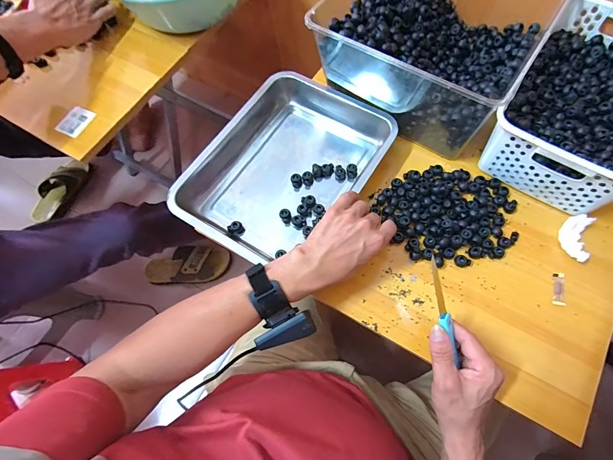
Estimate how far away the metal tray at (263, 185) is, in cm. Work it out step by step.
Edge pixels: (349, 97), (218, 243)
Physical size ≈ 31.6 cm
Size in the image = √((349 - 218)² + (243 - 97)²) = 196 px
Focal length ≈ 310 px
Distance = focal length × physical size / size in the image = 310 × 31.6 / 196 = 50.0 cm
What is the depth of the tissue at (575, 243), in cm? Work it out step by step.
Edge pixels: (581, 214), (581, 263)
Physical size ≈ 7.0 cm
Size in the image = 263 - 214 = 49 px
Distance = focal length × physical size / size in the image = 310 × 7.0 / 49 = 44.3 cm
